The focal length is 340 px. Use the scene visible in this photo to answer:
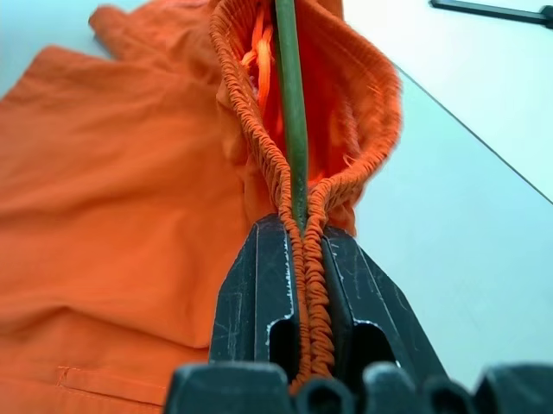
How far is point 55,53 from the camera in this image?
272mm

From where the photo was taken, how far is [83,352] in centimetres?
15.3

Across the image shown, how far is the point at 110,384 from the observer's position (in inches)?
5.87

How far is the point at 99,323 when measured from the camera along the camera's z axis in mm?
159

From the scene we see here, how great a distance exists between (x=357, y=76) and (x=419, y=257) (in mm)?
144

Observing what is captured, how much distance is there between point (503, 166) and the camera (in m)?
0.287

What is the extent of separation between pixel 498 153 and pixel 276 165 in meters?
0.280

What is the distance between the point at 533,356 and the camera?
0.200 meters

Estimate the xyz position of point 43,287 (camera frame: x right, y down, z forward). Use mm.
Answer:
(-112, 40, 163)

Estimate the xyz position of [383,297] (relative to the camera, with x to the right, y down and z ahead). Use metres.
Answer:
(0.020, 0.017, 0.063)

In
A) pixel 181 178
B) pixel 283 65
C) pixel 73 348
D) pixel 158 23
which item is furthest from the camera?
pixel 158 23

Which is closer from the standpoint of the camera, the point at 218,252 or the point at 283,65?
the point at 283,65

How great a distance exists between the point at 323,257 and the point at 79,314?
140 millimetres

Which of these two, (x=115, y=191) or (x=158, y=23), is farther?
(x=158, y=23)

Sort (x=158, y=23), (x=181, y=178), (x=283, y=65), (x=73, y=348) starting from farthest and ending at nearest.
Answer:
(x=158, y=23) > (x=181, y=178) > (x=73, y=348) > (x=283, y=65)

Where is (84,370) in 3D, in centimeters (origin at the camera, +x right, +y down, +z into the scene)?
(-8.5, 7.4, 15.0)

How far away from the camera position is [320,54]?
0.433 feet

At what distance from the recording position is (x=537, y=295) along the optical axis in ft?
0.726

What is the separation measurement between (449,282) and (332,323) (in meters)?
0.185

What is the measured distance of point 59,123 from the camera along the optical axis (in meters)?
0.233

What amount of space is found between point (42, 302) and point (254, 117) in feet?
0.447

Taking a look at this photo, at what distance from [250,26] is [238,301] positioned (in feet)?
0.370

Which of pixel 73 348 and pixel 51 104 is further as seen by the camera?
pixel 51 104
